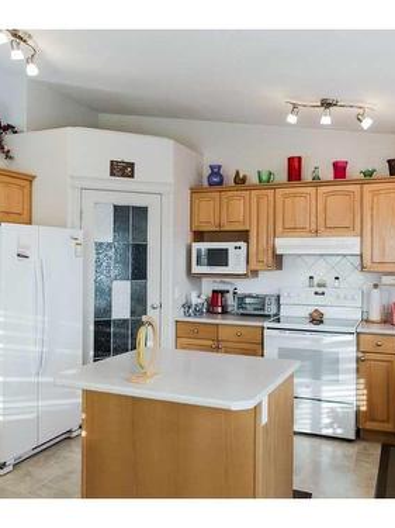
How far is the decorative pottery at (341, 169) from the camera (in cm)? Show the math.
Opposite edges: (340, 159), (340, 179)
Physical size: about 17.4 cm
Size in the image = 179 - 159 = 20 px
Focal length: about 480 px
Distance = focal length * physical size / size in the image = 480 * 17.4 / 20 = 417.6 cm
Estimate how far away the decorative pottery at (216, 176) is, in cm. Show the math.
Opposite edges: (215, 164), (215, 186)
Physical size: about 21.8 cm
Size in the image = 186 - 164 = 22 px
Distance = focal length * physical size / size in the image = 480 * 21.8 / 22 = 475.6 cm
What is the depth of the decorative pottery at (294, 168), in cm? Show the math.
Opposite edges: (294, 155), (294, 181)
Physical size: about 23.7 cm
Size in the image = 181 - 155 = 26 px
Distance = focal length * physical size / size in the image = 480 * 23.7 / 26 = 437.5 cm
